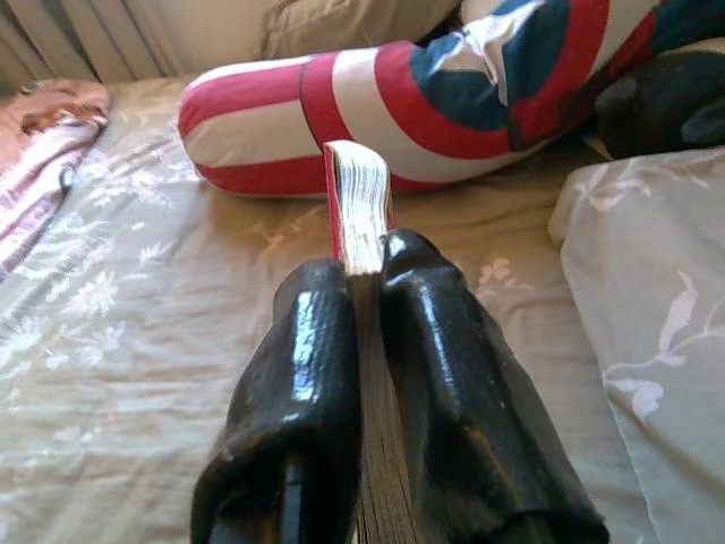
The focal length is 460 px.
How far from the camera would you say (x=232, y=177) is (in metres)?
0.687

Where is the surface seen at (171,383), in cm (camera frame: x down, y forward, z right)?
(12.7, 50.0, -20.7)

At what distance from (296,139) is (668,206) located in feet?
1.465

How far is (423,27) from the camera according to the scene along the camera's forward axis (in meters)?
1.064

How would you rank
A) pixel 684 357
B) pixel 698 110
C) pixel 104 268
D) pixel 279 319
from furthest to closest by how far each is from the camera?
pixel 104 268
pixel 698 110
pixel 684 357
pixel 279 319

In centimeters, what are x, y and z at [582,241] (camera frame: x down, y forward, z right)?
(-3.0, 49.0, 24.5)

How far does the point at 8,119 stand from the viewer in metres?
1.047

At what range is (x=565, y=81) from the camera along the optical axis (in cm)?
57.3

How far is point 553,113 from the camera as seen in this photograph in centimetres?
59.6

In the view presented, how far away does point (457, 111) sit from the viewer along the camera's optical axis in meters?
0.571

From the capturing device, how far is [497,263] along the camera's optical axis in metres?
0.563

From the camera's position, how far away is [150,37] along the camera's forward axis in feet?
4.190

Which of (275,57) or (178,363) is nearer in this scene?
(178,363)

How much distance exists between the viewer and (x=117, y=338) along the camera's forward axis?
1.858 ft

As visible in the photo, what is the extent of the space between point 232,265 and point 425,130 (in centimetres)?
32.1

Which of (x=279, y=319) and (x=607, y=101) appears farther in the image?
(x=607, y=101)

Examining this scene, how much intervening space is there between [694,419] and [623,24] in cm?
47.8

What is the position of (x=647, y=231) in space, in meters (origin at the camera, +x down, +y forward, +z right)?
(-0.036, 0.429, 0.277)

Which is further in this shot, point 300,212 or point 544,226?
point 300,212

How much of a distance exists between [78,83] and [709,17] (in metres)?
1.353

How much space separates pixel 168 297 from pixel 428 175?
0.393 m

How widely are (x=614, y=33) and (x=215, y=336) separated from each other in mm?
615

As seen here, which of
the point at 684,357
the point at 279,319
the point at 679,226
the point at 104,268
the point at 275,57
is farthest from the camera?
the point at 275,57
